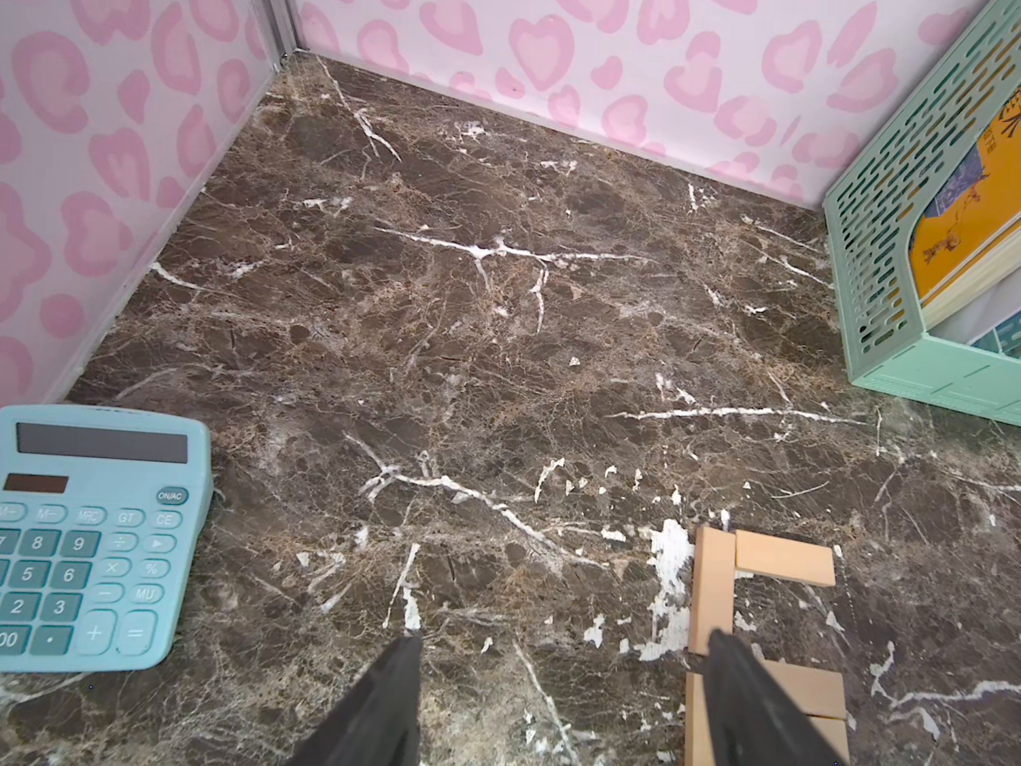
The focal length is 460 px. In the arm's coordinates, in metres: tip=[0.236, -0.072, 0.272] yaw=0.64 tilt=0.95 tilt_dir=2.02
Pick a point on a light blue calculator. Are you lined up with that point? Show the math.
Light blue calculator: at (69, 581)
Spot straight below the gripper: (470, 647)
Error right in the image ≈ -0.237 m
Error up in the image ≈ 0.033 m
Image right, in the arm's axes = (cos(yaw), sin(yaw)) = (cos(0.64), sin(0.64)) = (0.802, 0.597)
Image up, in the arm's axes = (-sin(yaw), cos(yaw)) = (-0.597, 0.802)
Move = error right · image right + error up · image up = -0.237 · (0.802, 0.597) + 0.033 · (-0.597, 0.802) = (-0.210, -0.115) m
New position = tip + move = (0.236, -0.072) + (-0.210, -0.115) = (0.026, -0.187) m
Length of the move = √((-0.210)² + (-0.115)²) = 0.239 m
Lined up (within 0.02 m)? 0.239 ≥ 0.02, so no
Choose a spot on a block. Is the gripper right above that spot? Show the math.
Block: at (799, 561)
Spot straight below the gripper: (470, 647)
Error right in the image ≈ 0.264 m
Error up in the image ≈ 0.059 m
Image right, in the arm's axes = (cos(yaw), sin(yaw)) = (cos(0.64), sin(0.64)) = (0.802, 0.597)
Image up, in the arm's axes = (-sin(yaw), cos(yaw)) = (-0.597, 0.802)
Move = error right · image right + error up · image up = 0.264 · (0.802, 0.597) + 0.059 · (-0.597, 0.802) = (0.177, 0.205) m
New position = tip + move = (0.236, -0.072) + (0.177, 0.205) = (0.413, 0.133) m
Length of the move = √(0.177² + 0.205²) = 0.271 m
Lined up (within 0.02 m)? 0.271 ≥ 0.02, so no
